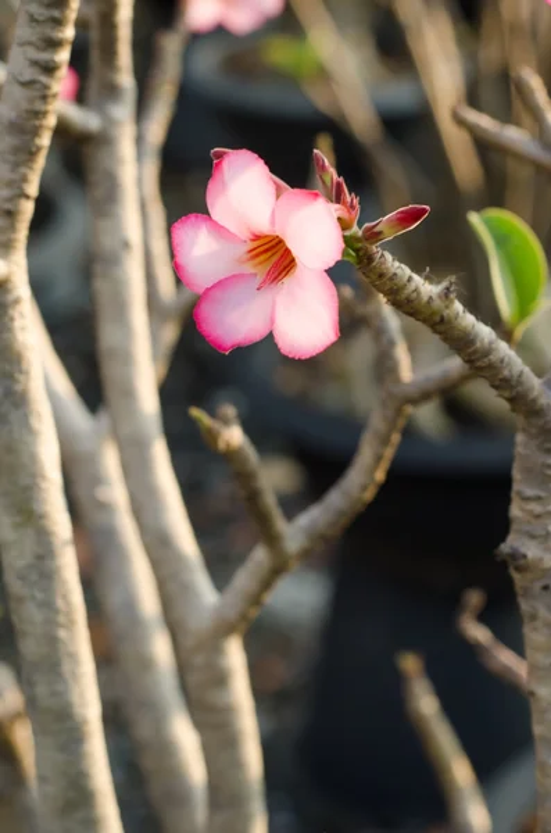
Question: The black plant pot seen at (399, 607) is how far from the camera (millimeters)? Just the number.
Answer: 1266

Question: The pink petal seen at (306, 314) — depth (millimeters)? Just the number.
Answer: 495

Question: Compute the depth of the thin branch seen at (350, 482) in camera coordinates. (in millimeters) Just the number.
Answer: 632

Question: Straight-line distance, the thin branch seen at (350, 482) to the pink petal seen at (306, 314) (millimeters)? Just the number.
Answer: 147

